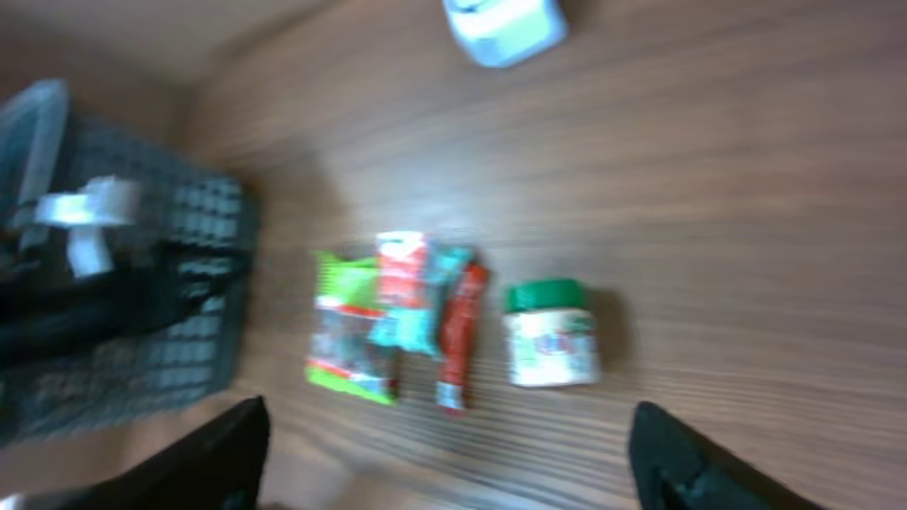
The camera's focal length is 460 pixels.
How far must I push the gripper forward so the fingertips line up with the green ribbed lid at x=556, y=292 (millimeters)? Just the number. 245
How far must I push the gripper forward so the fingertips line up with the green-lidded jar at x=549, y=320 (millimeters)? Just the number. 232
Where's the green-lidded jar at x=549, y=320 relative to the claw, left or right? right
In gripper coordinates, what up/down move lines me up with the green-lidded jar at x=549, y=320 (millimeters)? down: 124
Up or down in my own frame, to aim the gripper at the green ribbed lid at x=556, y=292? down
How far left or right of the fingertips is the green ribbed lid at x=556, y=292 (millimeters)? right: 82
